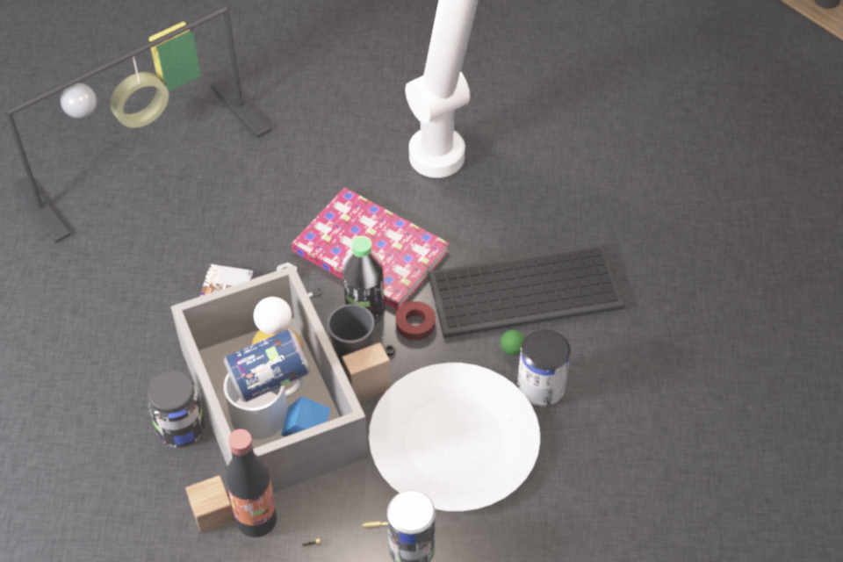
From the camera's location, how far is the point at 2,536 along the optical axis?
199.8 centimetres

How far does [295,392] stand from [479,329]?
0.312 meters

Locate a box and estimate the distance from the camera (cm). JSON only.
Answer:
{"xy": [368, 371], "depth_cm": 207.6}

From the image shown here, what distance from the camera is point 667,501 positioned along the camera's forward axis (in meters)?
2.030

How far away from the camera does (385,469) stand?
204.4 cm

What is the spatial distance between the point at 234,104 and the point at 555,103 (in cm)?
58.8

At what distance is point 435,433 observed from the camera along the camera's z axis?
6.879 feet

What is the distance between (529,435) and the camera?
81.92 inches

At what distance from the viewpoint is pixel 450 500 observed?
201.5 cm

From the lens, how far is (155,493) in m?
2.040

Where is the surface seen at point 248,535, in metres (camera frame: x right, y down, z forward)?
(-0.252, 0.370, 1.994)

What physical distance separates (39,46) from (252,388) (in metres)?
0.993

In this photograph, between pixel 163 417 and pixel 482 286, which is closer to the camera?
pixel 163 417

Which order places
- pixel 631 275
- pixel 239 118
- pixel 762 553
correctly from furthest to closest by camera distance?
pixel 239 118, pixel 631 275, pixel 762 553

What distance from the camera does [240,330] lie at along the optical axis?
219.5 cm

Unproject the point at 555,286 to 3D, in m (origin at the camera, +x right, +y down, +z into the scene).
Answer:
(0.220, 0.009, 2.252)

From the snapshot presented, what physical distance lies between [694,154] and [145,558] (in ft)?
3.874

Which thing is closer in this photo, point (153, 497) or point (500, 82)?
point (153, 497)
